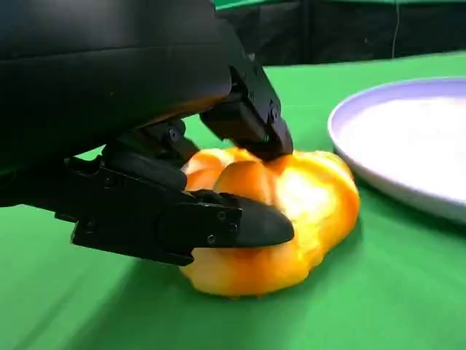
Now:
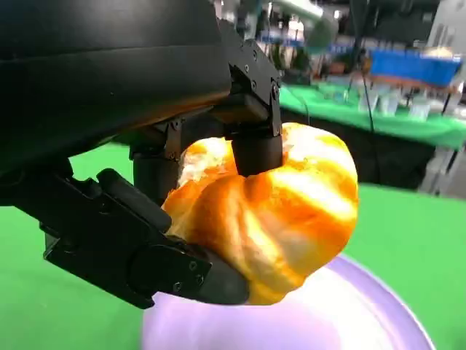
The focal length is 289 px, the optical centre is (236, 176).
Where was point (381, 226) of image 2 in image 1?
out of view
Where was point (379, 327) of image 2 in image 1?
out of view
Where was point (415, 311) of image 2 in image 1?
out of view
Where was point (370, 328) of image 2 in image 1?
out of view
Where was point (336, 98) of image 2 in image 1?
out of view
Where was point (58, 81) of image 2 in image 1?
on the gripper
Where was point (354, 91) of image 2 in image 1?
out of view
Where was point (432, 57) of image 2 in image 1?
out of view
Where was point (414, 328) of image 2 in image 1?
out of view
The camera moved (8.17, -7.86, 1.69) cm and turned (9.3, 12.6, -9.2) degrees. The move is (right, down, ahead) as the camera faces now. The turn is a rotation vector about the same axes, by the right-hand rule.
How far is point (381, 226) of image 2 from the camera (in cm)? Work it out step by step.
Match in image 1: out of view, so can't triangulate
Depth by eye ≈ 38.2 cm
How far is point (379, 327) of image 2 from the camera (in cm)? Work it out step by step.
Match in image 1: out of view, so can't triangulate
Depth by eye ≈ 21.9 cm
